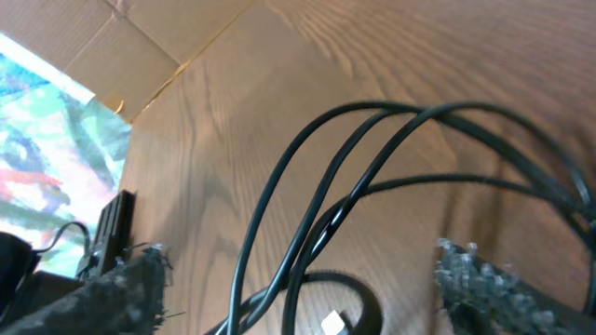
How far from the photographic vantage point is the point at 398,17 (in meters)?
0.332

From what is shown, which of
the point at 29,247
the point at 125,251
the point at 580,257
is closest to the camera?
the point at 580,257

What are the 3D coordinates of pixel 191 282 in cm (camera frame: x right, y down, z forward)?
(-10.5, 11.8, 30.5)

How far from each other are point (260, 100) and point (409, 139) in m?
0.244

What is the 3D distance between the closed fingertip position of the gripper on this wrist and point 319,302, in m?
0.132

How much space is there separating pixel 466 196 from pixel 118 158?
922 millimetres

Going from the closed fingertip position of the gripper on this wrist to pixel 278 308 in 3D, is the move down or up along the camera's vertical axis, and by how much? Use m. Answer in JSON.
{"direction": "down", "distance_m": 0.072}

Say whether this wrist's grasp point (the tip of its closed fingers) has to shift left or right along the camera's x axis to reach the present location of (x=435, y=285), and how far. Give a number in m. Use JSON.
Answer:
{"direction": "right", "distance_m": 0.081}

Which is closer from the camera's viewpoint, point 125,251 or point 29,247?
point 29,247

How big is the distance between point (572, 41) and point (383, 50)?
154 mm

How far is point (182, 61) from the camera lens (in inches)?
29.75

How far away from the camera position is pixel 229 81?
531 mm

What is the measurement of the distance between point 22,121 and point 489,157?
3.209 feet

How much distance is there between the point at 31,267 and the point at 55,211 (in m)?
0.745

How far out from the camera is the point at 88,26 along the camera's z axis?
66.0 centimetres

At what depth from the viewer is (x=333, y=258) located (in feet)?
0.728

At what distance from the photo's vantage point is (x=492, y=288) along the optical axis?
0.069m

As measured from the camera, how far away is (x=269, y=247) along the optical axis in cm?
26.7

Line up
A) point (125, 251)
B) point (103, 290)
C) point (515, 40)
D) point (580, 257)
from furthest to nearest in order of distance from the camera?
point (125, 251), point (515, 40), point (580, 257), point (103, 290)

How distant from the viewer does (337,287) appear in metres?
0.208

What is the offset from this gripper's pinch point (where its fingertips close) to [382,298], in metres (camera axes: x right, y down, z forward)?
(0.054, 0.047, 0.092)

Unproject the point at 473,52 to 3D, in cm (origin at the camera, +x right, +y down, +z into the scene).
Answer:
(14.5, -9.3, 24.4)

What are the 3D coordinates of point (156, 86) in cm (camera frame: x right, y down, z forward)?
(-35.6, -20.7, 77.5)

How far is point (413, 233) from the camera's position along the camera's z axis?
19.6cm

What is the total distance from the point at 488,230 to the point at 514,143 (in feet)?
0.196

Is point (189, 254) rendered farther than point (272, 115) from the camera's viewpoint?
No

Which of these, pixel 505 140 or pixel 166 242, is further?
pixel 166 242
